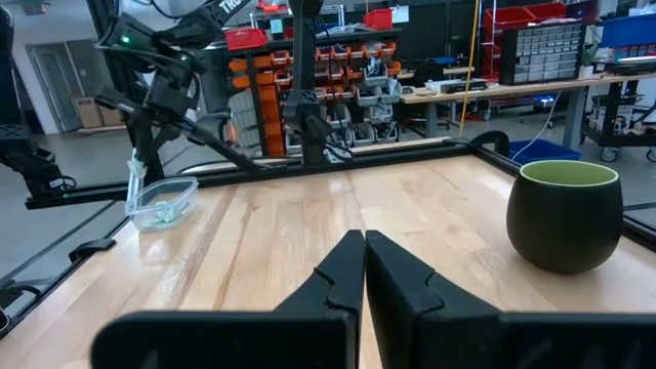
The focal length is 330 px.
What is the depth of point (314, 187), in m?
0.671
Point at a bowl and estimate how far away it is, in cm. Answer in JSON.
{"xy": [564, 213], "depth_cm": 32.0}
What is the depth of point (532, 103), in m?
3.514
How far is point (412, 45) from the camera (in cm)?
352.2
